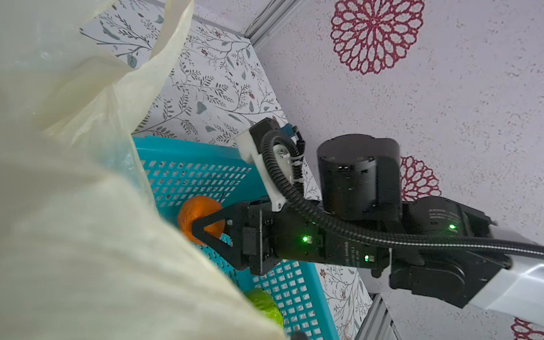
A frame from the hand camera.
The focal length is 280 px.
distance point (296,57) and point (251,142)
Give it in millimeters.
555 millimeters.
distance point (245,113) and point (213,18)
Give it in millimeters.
257 millimeters.
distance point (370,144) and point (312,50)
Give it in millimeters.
577 millimeters.
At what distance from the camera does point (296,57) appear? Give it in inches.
30.3 inches.
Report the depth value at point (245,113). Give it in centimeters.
59.7 centimeters.
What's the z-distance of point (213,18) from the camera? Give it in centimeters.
69.4 centimeters.
